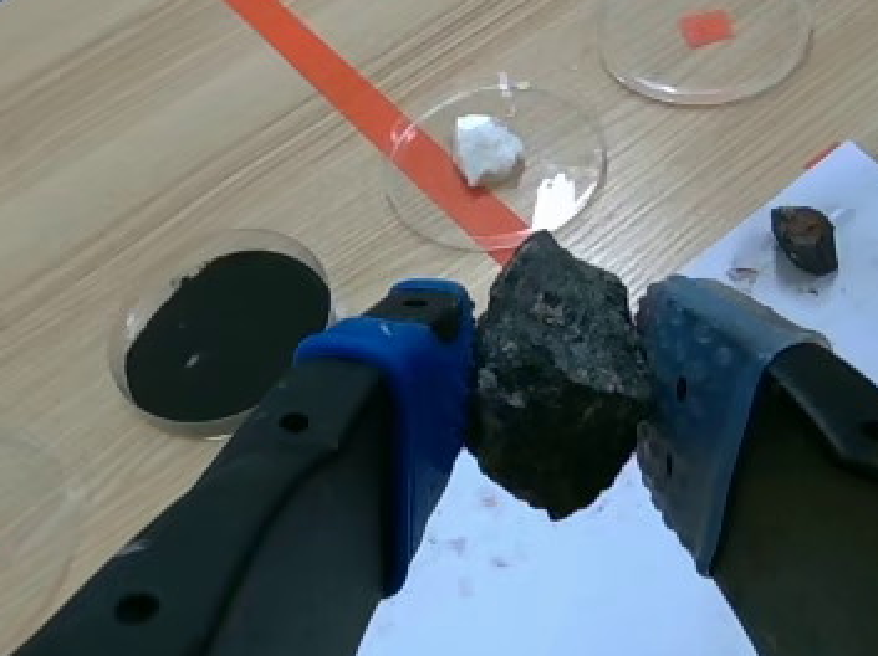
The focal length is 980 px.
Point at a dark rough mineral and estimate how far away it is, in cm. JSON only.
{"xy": [560, 359], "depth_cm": 12.0}
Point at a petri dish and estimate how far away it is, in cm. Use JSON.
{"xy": [702, 28], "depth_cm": 43.3}
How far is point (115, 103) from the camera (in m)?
0.48
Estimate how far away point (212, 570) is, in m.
0.08
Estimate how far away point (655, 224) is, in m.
0.38
